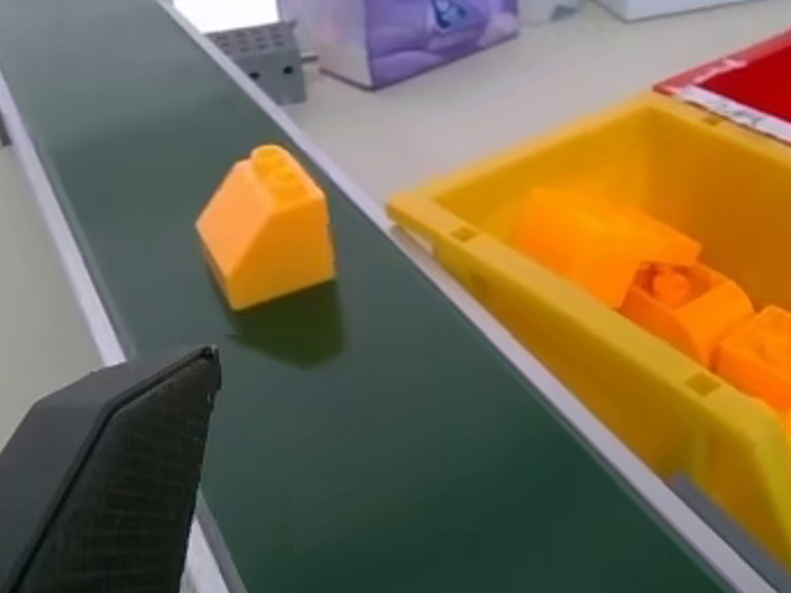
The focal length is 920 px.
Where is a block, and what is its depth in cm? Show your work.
Position in the image: (266, 227)
Opposite edges: (242, 160), (288, 293)
Span in the image = √((288 - 242)² + (293 - 160)²) = 141 px
Actual span ≈ 3.9 cm
Distance from the camera = focal length · actual span / span in the image = 920 · 3.9 / 141 = 25.4 cm
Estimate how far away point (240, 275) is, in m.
0.238
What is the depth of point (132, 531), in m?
0.076
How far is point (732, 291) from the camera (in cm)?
32.2
